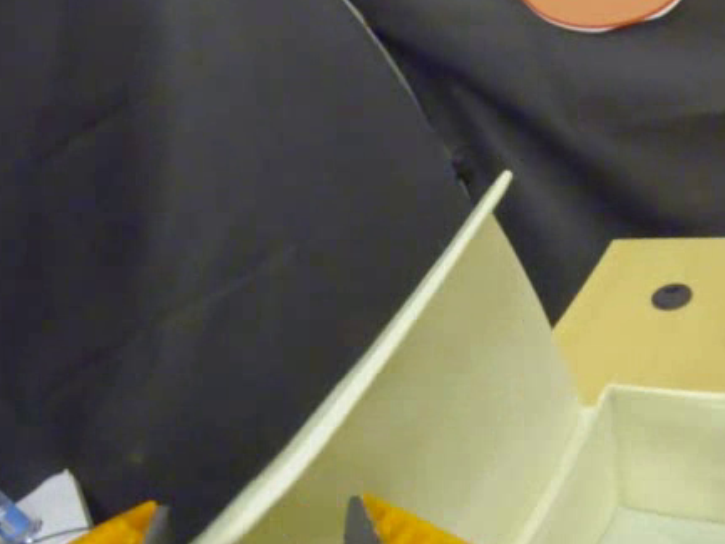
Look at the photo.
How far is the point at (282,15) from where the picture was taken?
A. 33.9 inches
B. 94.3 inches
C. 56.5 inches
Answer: A
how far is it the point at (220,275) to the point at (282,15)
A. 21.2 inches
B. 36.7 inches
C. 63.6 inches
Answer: A
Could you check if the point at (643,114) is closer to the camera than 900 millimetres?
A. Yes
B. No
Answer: A
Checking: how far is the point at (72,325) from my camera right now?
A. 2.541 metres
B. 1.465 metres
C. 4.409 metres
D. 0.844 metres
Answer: D
